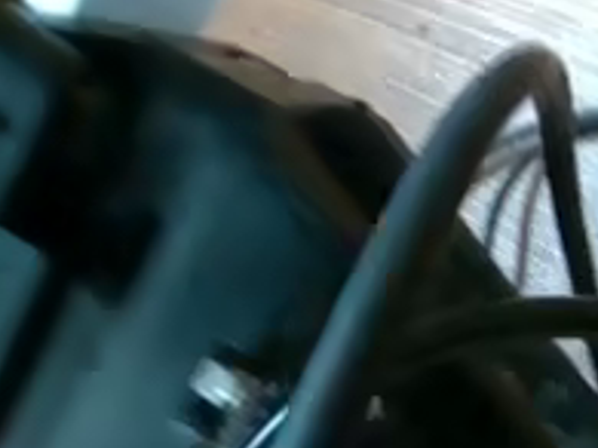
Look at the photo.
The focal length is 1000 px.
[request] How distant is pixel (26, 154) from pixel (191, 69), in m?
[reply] 0.024
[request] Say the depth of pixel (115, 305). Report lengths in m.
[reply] 0.108
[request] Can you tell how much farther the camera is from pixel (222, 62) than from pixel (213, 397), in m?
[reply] 0.026
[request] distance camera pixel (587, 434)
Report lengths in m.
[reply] 0.164
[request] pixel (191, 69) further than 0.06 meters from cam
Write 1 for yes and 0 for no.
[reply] 1
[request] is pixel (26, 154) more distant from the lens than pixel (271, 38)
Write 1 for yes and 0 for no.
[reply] 0
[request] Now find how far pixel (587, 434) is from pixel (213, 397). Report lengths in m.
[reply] 0.080
